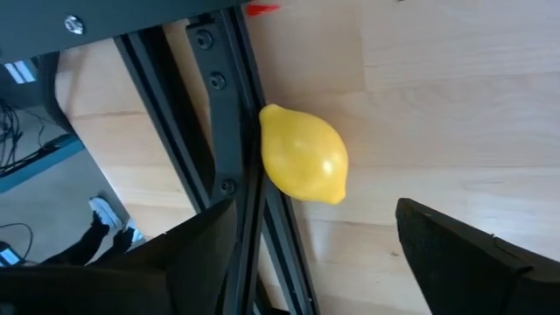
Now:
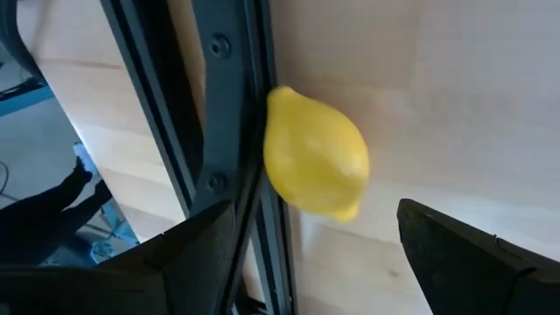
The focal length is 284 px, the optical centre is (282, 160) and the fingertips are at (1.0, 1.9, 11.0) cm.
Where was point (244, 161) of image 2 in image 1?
[248, 165]
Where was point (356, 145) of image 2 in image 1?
[335, 141]
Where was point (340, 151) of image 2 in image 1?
[322, 147]
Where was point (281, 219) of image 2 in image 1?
[289, 221]
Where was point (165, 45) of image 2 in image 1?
[176, 87]
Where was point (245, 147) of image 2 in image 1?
[247, 156]
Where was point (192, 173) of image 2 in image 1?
[207, 188]
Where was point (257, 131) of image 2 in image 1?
[255, 144]
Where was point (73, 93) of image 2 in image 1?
[101, 140]
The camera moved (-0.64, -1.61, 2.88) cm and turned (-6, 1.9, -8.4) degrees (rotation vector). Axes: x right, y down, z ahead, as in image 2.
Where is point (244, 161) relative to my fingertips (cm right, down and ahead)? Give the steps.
In image 1: (248, 165)
Lens distortion: small
Corrected for the turn = (248, 165) rotated by (6, -1.9, 8.4) degrees = (240, 129)
Disparity in y = 129 - 161 = -32 px
Pixels from centre = 129 - 160 = -31 px
Depth = (focal length * move down - pixels from centre * move ahead) / disparity = (284 * (-1.61) - (-31) * 2.88) / (-32) = (-457.24 - (-89.28)) / (-32) = -367.96 / (-32) = 11.5 cm
Right of the camera = (x - centre x) * depth / focal length = (244 - 282) * 11.5 / 284 = -1.5 cm
Down from the camera = (y - centre y) * depth / focal length = (161 - 160) * 11.5 / 284 = 0.0 cm
From the fingertips = (right, down, depth) - fingertips = (-1.5, 0.0, 11.5) - (1.0, 1.9, 11.0) = (-2.5, -1.9, 0.5) cm
Between the fingers? maybe
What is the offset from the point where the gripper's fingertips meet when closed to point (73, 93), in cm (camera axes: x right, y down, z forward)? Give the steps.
In image 1: (101, 140)
Lens distortion: small, but there's too little parallax to triangulate reliably
Depth ~ 20.2 cm
Right of the camera ~ -15.1 cm
Down from the camera ~ -4.8 cm
From the fingertips = (right, down, depth) - fingertips = (-15.1, -4.8, 20.2) - (1.0, 1.9, 11.0) = (-16.1, -6.7, 9.2) cm
Between the fingers? no
